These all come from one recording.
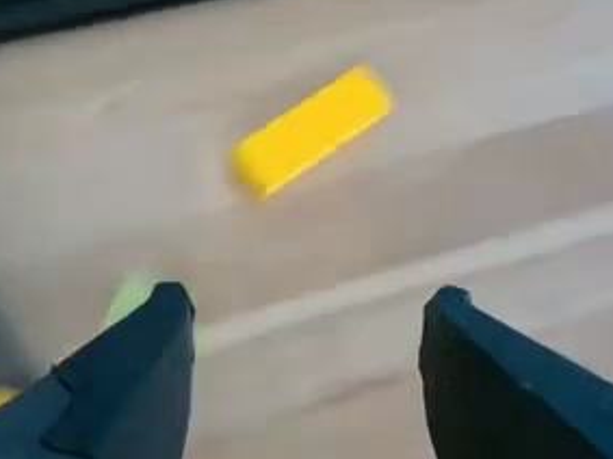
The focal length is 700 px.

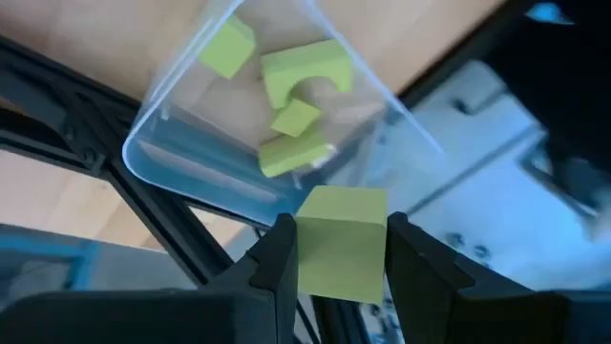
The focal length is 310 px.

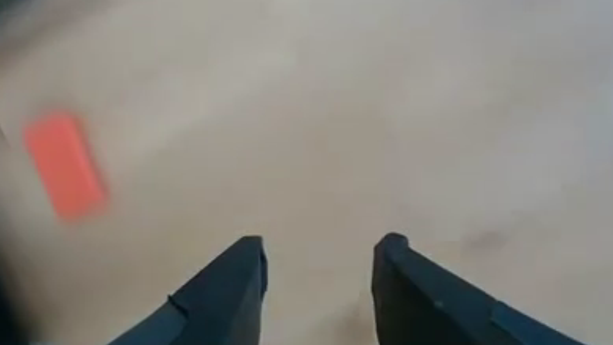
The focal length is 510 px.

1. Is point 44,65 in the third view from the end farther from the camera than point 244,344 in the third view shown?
Yes.
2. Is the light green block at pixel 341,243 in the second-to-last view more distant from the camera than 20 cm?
No.
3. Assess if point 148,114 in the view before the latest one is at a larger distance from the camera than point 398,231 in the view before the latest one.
Yes.
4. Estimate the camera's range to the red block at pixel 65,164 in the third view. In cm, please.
29.3
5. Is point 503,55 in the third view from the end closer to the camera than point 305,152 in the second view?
No.
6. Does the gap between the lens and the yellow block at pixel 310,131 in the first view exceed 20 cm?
Yes.
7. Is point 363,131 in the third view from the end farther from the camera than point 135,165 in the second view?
Yes.
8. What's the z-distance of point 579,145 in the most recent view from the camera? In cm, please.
30.2
